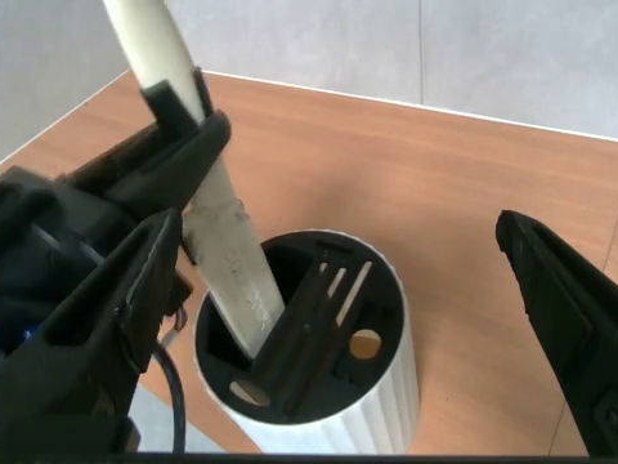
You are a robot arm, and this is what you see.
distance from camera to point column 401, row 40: 0.67 m.
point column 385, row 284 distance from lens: 0.29 m.
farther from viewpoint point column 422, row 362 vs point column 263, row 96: Point column 263, row 96.
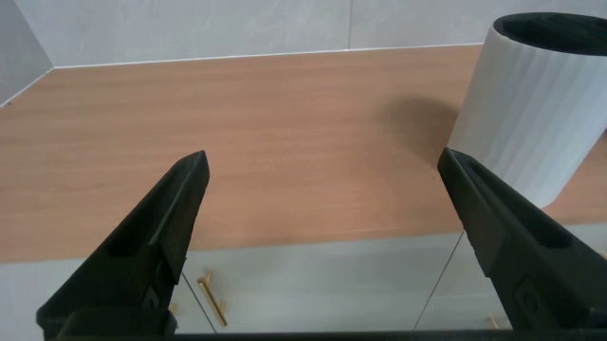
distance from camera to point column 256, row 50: 0.83 m.
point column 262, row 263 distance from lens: 0.43 m.
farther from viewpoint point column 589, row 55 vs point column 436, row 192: Point column 436, row 192.
